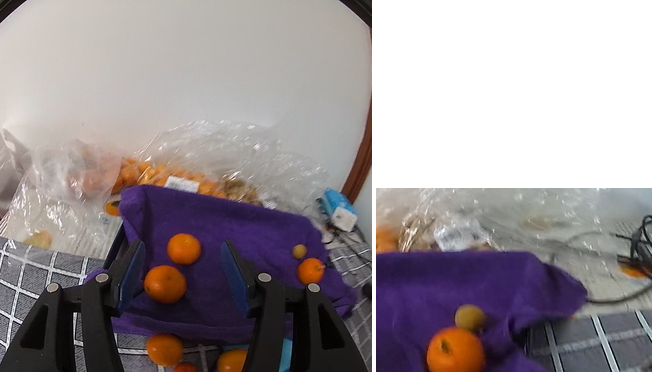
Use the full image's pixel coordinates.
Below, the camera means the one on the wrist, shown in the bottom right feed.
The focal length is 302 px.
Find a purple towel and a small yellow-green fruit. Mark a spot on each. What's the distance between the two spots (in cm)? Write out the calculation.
Purple towel: at (383, 318), depth ≈ 26.8 cm
Small yellow-green fruit: at (470, 316), depth ≈ 24.5 cm
Difference in the image plane ≈ 9.1 cm
Depth difference = 26.8 − 24.5 = 2.3 cm
Total distance = √(difference in the image plane² + depth difference²) = √(9.1² + 2.3²) = 9.4 cm
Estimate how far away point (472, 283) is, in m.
0.296
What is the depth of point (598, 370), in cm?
22.4
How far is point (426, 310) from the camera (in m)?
0.275
